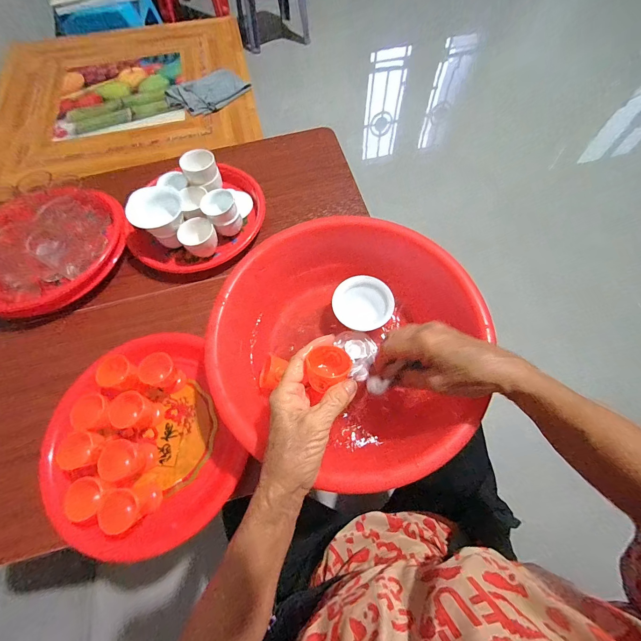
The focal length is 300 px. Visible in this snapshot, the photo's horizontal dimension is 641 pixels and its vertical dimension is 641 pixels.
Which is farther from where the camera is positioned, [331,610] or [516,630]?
[331,610]

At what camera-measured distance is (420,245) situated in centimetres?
38.6

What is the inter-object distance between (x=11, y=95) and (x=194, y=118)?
52.2 cm

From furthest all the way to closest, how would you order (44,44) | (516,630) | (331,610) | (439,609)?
(44,44)
(331,610)
(439,609)
(516,630)

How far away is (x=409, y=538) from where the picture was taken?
1.292 feet

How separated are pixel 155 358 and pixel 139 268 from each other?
0.668 feet

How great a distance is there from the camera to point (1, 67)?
828mm

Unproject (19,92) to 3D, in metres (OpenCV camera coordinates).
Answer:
(-0.797, -0.605, 0.791)

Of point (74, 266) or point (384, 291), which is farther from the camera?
point (74, 266)

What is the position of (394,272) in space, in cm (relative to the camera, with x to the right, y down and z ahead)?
(10.5, -6.9, 42.8)

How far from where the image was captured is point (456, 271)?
367mm

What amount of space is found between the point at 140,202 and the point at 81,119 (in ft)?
1.69

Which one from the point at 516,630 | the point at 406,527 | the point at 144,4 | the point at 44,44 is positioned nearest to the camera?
the point at 516,630

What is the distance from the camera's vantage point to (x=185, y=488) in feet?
1.25

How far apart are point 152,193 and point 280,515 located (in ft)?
1.66

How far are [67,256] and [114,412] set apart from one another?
0.922 ft

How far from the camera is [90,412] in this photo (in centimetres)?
36.3

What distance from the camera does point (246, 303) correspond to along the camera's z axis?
1.336ft

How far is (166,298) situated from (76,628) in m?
0.86

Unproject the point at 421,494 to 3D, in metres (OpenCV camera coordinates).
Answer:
(0.174, 0.300, 0.524)

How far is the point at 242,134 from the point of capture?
2.312 feet

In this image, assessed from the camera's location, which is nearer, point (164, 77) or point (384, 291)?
point (384, 291)

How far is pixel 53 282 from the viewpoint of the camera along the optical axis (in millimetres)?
491
